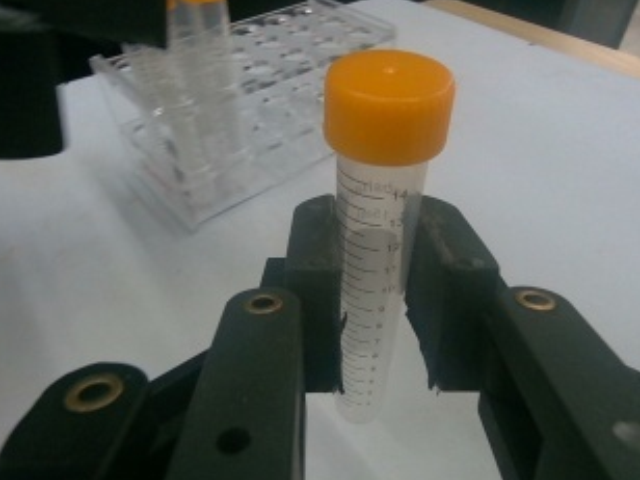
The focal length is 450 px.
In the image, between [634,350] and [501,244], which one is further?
[501,244]

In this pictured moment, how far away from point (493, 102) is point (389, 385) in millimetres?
256

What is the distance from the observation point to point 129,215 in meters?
0.265

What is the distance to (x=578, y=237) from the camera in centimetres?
23.8

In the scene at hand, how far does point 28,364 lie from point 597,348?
21.7 cm

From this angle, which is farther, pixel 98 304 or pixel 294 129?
pixel 294 129

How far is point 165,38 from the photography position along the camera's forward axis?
13.5 cm

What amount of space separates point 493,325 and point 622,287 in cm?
18.5

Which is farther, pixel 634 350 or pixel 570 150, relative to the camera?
pixel 570 150

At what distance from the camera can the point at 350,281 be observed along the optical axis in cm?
8.4

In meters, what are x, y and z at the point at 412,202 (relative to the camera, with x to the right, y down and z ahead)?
(0.015, -0.006, 0.072)

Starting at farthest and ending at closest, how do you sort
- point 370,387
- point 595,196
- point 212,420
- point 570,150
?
1. point 570,150
2. point 595,196
3. point 370,387
4. point 212,420

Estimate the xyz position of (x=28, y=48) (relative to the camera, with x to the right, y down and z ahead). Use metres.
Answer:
(-0.044, -0.029, 0.070)

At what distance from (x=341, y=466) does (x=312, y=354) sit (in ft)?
0.344

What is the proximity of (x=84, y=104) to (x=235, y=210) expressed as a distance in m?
0.189

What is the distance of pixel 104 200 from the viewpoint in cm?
27.5

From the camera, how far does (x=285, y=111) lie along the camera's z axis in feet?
0.929

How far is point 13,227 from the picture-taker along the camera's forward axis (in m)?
0.261

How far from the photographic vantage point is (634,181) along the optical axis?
27.1 centimetres

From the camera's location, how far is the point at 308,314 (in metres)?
0.075

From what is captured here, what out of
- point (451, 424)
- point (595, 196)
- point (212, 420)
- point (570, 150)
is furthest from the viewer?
point (570, 150)

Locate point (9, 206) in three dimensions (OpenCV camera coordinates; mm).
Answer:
(-183, -20, 274)

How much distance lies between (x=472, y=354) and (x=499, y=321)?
0.010 metres
